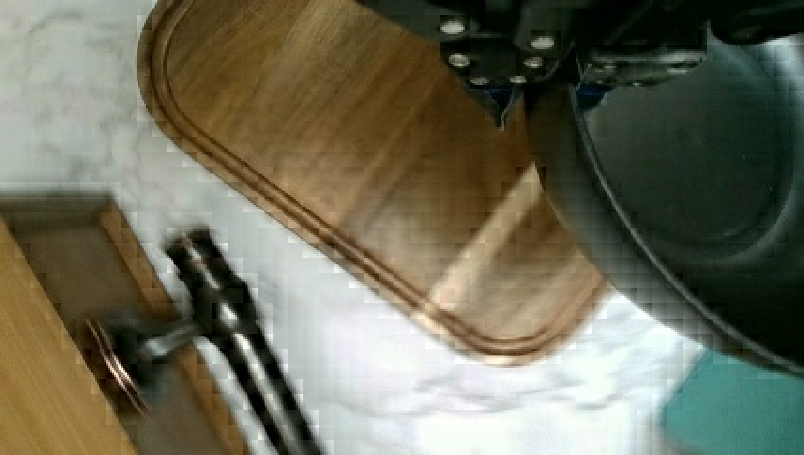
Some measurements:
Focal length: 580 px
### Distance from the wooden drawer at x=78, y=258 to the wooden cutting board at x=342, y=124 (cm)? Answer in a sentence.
As the crow flies, the wooden cutting board at x=342, y=124 to the wooden drawer at x=78, y=258 is 15.1 centimetres.

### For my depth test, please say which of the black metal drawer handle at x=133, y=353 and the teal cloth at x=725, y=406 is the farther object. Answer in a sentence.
Depth comparison of the black metal drawer handle at x=133, y=353 and the teal cloth at x=725, y=406: the farther is the teal cloth.

